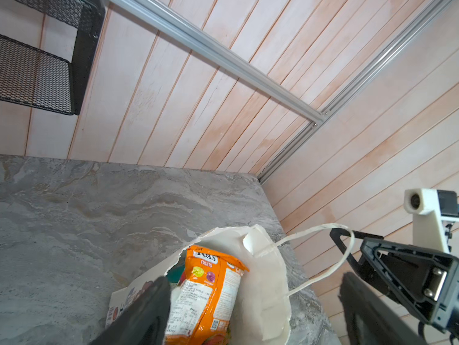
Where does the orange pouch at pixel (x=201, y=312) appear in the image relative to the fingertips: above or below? The orange pouch at pixel (x=201, y=312) appears below the fingertips in the image.
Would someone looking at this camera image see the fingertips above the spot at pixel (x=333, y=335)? Yes.
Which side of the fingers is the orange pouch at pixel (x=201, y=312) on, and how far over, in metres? Taken left-right from the claw, the orange pouch at pixel (x=201, y=312) is located 0.073 metres to the left.
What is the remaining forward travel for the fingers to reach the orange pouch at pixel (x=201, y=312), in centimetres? The fingertips would draw even with the orange pouch at pixel (x=201, y=312) after a forward move of 9.8 centimetres.
